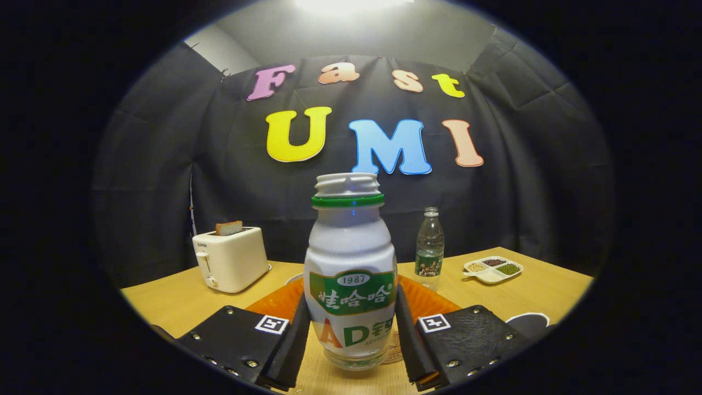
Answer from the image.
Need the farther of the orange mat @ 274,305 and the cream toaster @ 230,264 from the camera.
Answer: The cream toaster
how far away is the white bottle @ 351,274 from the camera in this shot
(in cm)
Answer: 8.3 cm
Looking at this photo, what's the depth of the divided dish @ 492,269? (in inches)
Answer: 13.7 in
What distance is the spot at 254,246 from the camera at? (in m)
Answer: 0.391 m
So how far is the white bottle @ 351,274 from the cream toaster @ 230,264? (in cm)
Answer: 35.7 cm
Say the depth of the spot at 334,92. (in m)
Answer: 0.744 m
